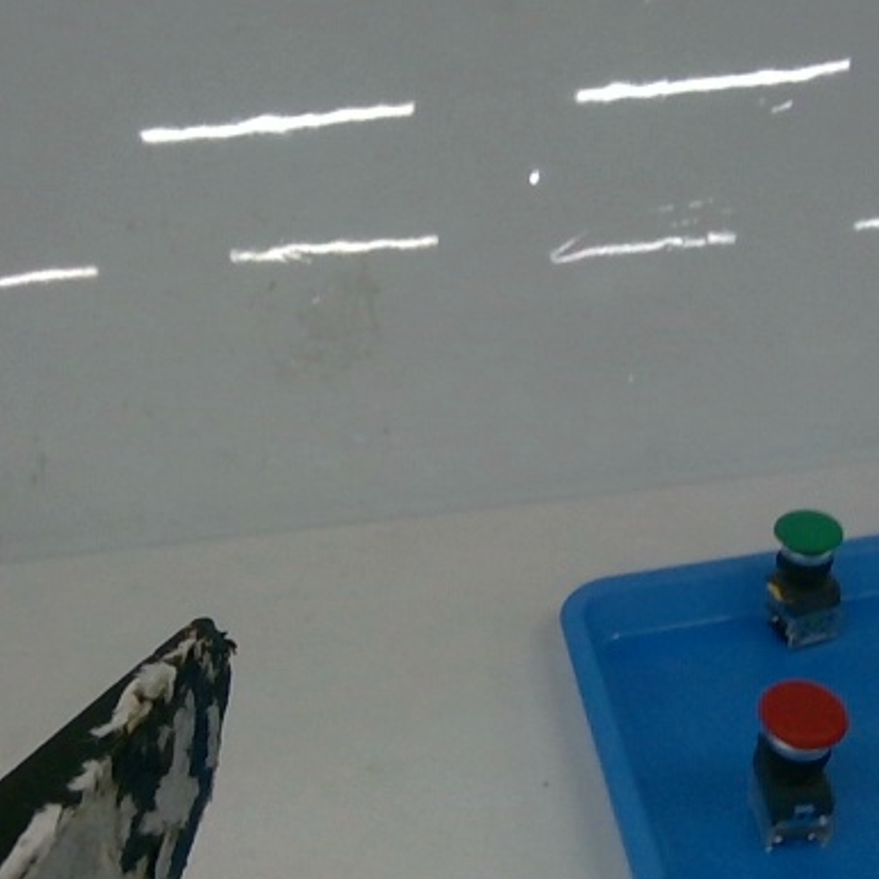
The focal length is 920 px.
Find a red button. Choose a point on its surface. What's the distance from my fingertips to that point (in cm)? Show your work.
Where the fingertips would meet: pixel (612, 648), depth ≈ 10.0 cm
Red button: pixel (804, 720), depth ≈ 39.3 cm
Ahead = object depth - fingertip depth = 39.3 - 10.0 = 29.3 cm
Right of the fingertips ≈ 10.8 cm
Down from the fingertips ≈ 9.8 cm
Straight-line distance = √(ahead² + right² + down²) = √(29.3² + 10.8² + 9.8²) = 32.7 cm
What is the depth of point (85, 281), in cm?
66.5
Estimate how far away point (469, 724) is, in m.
0.507
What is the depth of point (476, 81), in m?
0.658
